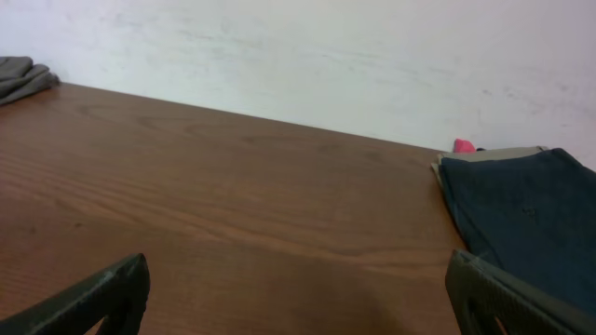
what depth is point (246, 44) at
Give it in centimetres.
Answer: 54.5 centimetres
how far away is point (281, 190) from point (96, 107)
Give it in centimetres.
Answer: 40.0 centimetres
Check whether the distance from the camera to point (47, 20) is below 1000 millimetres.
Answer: yes
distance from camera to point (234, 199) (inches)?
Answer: 15.2 inches
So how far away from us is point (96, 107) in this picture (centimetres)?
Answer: 55.3 centimetres
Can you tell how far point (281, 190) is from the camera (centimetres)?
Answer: 41.6 centimetres
